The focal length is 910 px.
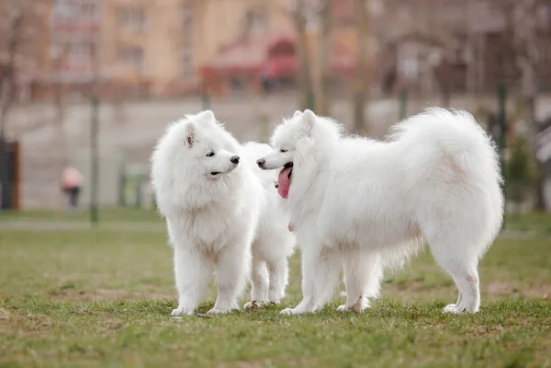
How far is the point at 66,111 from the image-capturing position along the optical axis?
40844 millimetres

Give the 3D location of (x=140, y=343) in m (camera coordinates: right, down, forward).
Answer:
(-0.87, 1.03, 5.89)

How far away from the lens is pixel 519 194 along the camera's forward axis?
24672mm

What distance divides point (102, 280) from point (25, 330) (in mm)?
5550

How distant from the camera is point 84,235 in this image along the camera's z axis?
805 inches

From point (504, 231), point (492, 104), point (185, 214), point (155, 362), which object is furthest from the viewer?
point (492, 104)

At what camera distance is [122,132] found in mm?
41375

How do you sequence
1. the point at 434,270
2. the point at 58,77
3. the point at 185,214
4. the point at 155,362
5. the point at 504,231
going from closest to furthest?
1. the point at 155,362
2. the point at 185,214
3. the point at 434,270
4. the point at 504,231
5. the point at 58,77

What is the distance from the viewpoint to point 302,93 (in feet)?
91.8

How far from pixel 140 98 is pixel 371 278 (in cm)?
3811

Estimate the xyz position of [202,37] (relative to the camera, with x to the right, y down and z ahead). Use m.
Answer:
(-4.49, -9.01, 55.84)

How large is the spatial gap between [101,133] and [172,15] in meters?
17.9

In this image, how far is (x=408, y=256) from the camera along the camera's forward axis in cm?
806

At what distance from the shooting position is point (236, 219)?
8062mm

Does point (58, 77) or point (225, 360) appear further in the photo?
point (58, 77)

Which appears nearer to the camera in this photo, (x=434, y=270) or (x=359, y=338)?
(x=359, y=338)

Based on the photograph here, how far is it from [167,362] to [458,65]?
4547 centimetres

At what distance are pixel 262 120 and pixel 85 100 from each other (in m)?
20.0

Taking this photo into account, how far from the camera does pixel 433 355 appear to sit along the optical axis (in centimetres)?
576

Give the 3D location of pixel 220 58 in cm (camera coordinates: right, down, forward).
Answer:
(-321, -736, 5328)

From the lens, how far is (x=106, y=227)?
921 inches

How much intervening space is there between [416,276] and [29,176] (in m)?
27.7

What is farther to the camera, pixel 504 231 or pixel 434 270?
pixel 504 231
